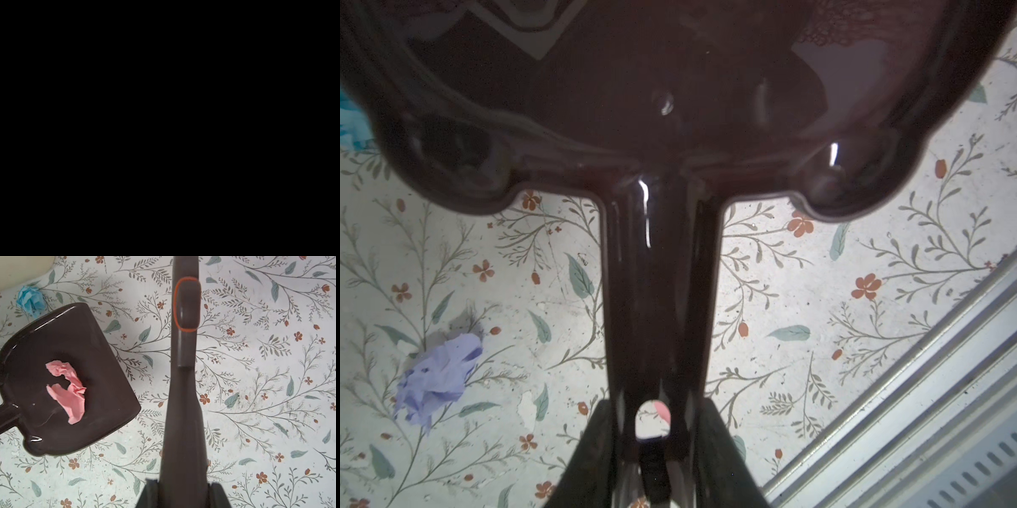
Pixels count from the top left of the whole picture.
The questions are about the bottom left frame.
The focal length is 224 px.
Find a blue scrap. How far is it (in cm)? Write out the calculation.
Position in the image: (31, 299)
Opposite edges: (23, 311), (41, 292)
Apparent size = sqrt((41 - 23)^2 + (311 - 292)^2) = 26 px
True size ≈ 4.4 cm
Distance = focal length * true size / apparent size = 224 * 4.4 / 26 = 37.9 cm
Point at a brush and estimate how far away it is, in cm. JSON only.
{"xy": [186, 305], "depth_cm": 13.5}
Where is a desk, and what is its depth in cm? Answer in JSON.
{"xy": [282, 382], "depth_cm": 41.0}
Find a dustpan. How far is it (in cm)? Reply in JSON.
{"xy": [74, 329], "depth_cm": 29.7}
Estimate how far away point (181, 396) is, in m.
0.126
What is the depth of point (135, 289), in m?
0.422
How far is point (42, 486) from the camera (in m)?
0.385
